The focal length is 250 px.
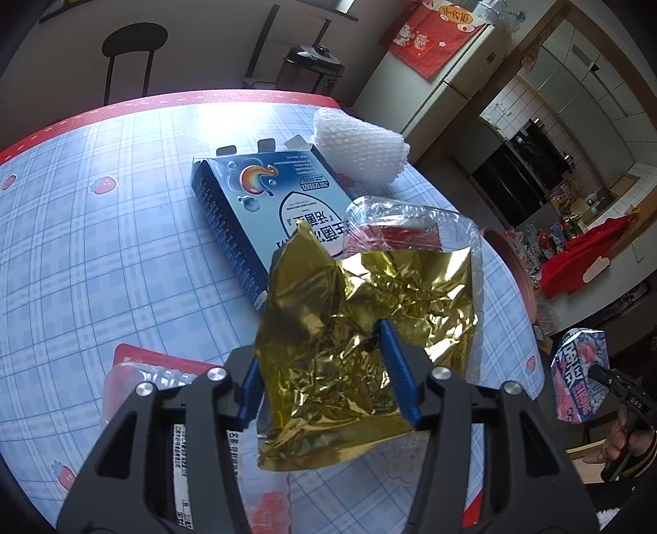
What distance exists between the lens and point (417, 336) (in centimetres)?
12.5

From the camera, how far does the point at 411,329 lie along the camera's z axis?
12.5 cm

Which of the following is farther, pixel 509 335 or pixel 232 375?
pixel 509 335

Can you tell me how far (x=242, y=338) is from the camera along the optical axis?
0.531ft

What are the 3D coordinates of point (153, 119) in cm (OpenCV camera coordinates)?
(-21.9, -18.0, 21.9)

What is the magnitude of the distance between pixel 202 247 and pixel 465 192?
3.003 meters

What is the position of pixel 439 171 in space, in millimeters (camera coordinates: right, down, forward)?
(1223, -1024, 2466)

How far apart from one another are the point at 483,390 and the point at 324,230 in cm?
15.3

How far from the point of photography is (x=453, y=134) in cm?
165.5

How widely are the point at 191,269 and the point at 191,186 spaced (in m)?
0.087

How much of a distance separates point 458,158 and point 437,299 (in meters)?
3.450

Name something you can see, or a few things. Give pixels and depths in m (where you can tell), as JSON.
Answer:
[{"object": "blue carton", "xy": [254, 205], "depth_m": 0.170}, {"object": "crumpled gold foil bag", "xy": [361, 320], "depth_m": 0.113}, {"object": "stool", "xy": [135, 39]}, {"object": "red-edged plastic packet", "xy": [164, 369]}, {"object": "white foam net", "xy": [361, 148]}, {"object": "checked table", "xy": [102, 246]}]

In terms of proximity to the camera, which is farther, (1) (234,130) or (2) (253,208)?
(1) (234,130)

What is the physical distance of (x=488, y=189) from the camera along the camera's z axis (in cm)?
270.8

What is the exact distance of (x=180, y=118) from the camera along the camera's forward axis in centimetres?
23.8

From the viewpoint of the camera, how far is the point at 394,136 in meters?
0.271

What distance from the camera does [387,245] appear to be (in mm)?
150

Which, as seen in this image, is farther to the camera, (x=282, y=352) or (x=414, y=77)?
(x=414, y=77)
